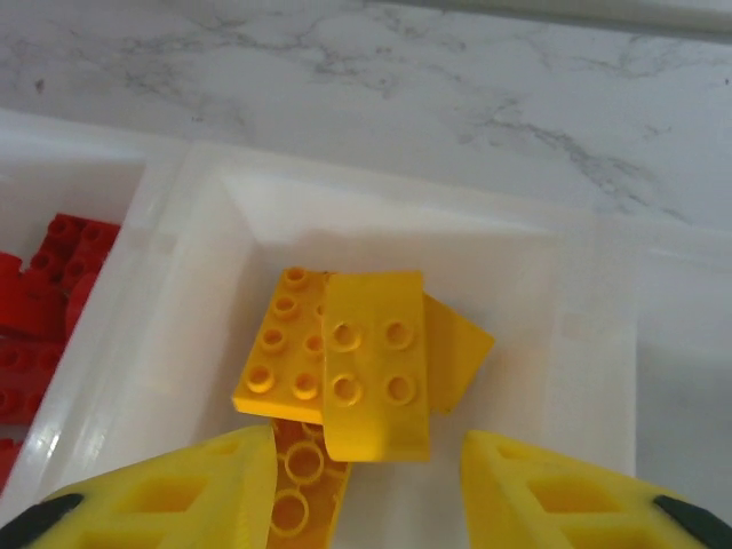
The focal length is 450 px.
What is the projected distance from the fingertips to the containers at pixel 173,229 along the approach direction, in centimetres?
4.9 cm
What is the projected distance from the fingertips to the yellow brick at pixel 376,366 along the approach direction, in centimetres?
4.4 cm
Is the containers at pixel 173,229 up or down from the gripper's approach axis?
up
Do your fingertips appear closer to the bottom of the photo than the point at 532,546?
no
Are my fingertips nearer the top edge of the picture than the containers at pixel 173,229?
no
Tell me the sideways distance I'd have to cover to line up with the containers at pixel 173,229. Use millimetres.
55 mm left
